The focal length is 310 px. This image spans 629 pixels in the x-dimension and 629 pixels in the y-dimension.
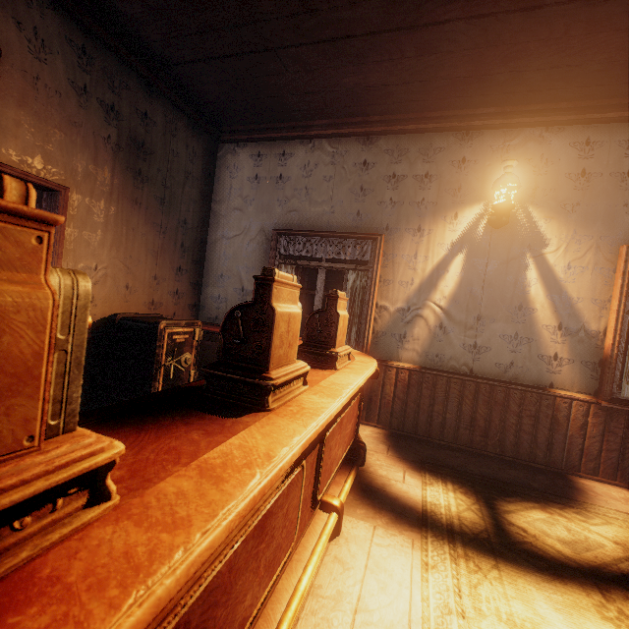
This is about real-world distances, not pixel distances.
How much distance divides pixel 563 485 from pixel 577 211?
112 inches

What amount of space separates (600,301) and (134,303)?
5.24m

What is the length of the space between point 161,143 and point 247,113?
1.24 metres

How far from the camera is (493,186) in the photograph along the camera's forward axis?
366 cm

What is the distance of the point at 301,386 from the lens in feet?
5.74

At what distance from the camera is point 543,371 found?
137 inches

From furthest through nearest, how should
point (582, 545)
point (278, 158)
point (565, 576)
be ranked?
point (278, 158) > point (582, 545) > point (565, 576)

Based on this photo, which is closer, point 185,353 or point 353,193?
point 185,353

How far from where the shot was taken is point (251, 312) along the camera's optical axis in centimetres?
143

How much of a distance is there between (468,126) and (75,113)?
13.6 feet

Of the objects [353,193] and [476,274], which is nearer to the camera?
[476,274]

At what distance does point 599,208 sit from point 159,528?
4.57 m

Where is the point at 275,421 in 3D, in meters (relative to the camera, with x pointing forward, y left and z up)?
(1.22, 0.15, -0.41)

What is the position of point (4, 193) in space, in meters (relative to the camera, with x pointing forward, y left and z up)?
(0.50, 0.49, 0.19)

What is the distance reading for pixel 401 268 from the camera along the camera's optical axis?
3984mm

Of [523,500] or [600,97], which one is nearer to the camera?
[523,500]

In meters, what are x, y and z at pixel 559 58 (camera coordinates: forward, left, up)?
(2.85, -2.22, 2.32)

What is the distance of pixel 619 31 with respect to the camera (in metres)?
2.54

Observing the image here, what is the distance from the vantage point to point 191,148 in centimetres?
438

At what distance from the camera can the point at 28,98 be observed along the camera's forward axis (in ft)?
8.60

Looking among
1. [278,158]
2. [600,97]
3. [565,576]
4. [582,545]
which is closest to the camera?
[565,576]

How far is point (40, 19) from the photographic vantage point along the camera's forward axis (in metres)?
2.63

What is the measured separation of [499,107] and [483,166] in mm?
634
